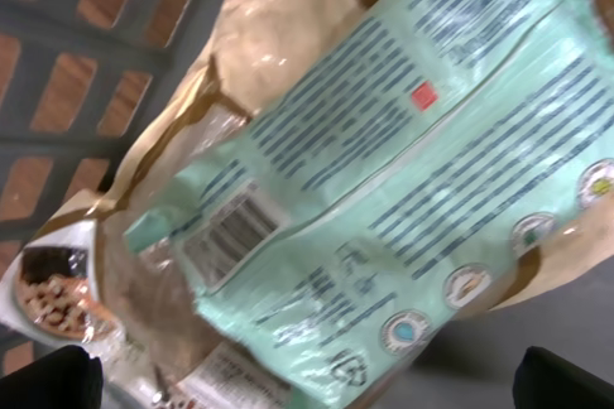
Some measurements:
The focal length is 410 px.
Input: After rotating the frame by 180°, which direction from the teal pouch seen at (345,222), left or right, would you look to find the printed barcode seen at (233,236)?
Output: right
Input: Starting your eye at the teal pouch in the image and moving it to the printed barcode, does your gaze move right or left?
Output: left
